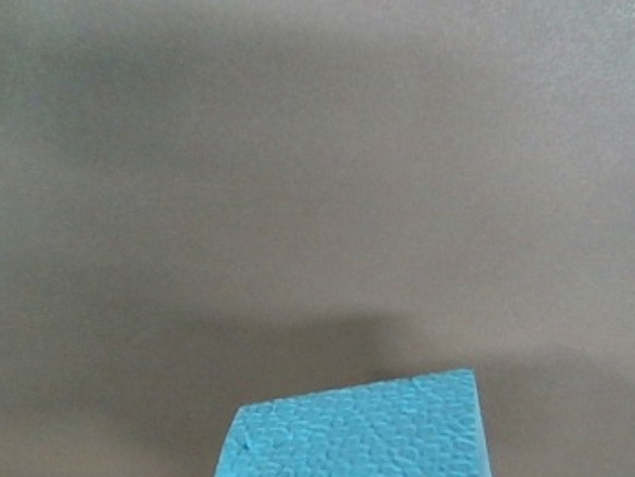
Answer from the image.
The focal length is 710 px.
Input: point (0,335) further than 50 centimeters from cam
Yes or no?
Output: no
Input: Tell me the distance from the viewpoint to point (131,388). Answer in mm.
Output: 239 millimeters.
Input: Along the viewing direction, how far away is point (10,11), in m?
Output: It's roughly 0.210 meters from the lens.
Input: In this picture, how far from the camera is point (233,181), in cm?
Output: Approximately 21.2 centimeters.
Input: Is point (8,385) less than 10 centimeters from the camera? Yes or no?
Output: no
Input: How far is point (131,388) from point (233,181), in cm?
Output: Just about 8.1 centimeters.
